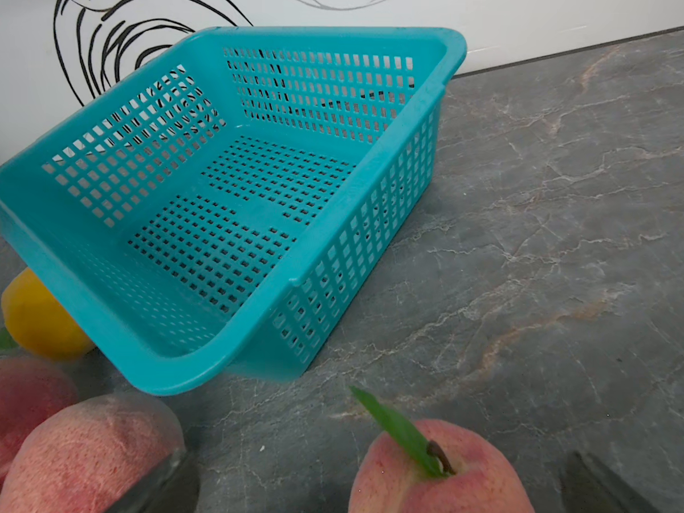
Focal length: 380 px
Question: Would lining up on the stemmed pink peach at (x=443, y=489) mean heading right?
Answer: yes

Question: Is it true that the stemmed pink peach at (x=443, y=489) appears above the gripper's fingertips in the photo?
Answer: No.

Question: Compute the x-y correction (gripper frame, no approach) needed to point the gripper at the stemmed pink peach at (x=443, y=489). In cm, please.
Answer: The gripper should go 2.1 cm right and 5.5 cm down.

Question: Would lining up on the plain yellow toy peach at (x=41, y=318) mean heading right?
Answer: no

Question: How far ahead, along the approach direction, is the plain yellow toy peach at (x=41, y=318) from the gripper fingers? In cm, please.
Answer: 14.8 cm forward.

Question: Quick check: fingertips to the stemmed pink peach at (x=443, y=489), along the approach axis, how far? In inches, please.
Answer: That'd be 0.7 in.

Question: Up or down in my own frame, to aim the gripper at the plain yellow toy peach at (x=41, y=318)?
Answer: You'd move down.

